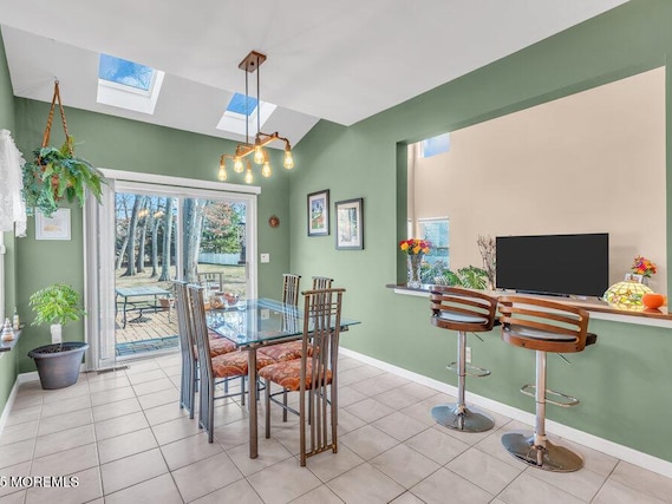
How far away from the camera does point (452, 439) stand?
2.50m

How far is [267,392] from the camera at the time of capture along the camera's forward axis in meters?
2.53

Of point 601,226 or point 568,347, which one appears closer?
point 568,347

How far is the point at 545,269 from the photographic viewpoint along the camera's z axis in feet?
9.38

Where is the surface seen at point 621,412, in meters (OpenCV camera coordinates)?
(1.86, 1.04, 2.27)

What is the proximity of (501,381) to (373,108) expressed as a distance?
2.91m

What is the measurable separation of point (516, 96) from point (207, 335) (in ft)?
9.57

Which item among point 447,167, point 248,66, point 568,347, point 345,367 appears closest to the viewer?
point 568,347

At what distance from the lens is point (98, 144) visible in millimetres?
3905

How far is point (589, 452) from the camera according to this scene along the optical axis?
234 cm

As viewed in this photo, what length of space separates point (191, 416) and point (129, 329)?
2.07 m

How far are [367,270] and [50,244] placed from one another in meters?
3.37

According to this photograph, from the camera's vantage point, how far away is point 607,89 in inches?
169

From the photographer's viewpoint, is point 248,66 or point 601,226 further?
point 601,226

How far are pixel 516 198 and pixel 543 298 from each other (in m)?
2.83

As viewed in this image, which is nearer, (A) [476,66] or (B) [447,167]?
(A) [476,66]

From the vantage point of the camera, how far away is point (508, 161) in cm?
529

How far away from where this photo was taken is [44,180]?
2.81 meters

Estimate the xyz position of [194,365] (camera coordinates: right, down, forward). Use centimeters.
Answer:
(-111, 89, 278)

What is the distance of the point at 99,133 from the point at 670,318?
518cm

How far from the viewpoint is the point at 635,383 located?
221 centimetres

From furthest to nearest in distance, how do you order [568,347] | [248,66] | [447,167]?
[447,167], [248,66], [568,347]

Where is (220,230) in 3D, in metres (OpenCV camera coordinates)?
(-1.57, -0.29, 4.82)
